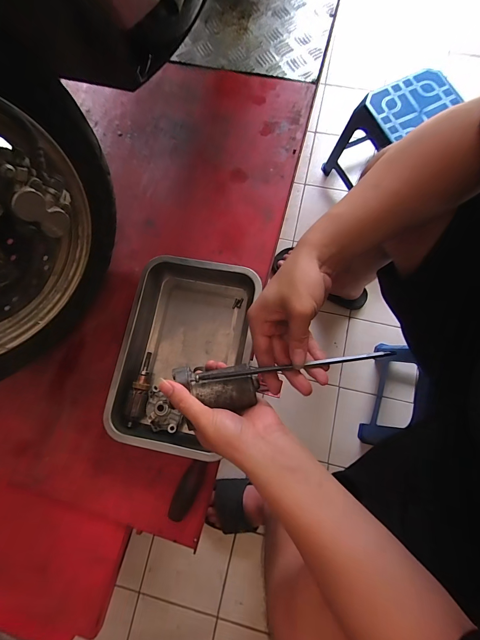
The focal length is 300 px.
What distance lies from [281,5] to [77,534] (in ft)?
3.673

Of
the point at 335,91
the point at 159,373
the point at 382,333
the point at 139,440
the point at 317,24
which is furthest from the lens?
the point at 335,91

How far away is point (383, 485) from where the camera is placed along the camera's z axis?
42.7 cm

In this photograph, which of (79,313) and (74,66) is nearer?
(74,66)

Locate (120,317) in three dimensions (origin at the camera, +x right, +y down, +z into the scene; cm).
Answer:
(-23.3, -0.5, 58.4)

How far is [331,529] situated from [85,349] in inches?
19.63

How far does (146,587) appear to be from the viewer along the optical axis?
74.5cm

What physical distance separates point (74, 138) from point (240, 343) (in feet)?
1.239

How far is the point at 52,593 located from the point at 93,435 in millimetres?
235

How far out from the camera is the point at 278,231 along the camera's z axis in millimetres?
591

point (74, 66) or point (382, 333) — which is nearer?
point (74, 66)

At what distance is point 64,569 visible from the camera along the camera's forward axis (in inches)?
18.57

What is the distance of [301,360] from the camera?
323 mm

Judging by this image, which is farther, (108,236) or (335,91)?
(335,91)

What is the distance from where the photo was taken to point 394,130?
2.247 feet

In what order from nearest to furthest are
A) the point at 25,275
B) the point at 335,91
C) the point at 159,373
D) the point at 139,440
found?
the point at 25,275
the point at 139,440
the point at 159,373
the point at 335,91

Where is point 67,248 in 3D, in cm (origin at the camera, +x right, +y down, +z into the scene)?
(-26.4, -11.0, 46.0)

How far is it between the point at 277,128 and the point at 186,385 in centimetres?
56.4

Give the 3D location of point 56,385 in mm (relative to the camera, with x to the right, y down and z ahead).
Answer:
(-332, 118, 542)

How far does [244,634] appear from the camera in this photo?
71.6cm

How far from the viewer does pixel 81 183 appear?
16.52 inches

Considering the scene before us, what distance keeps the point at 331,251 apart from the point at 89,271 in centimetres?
45.5

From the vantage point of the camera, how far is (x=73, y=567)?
0.469 meters
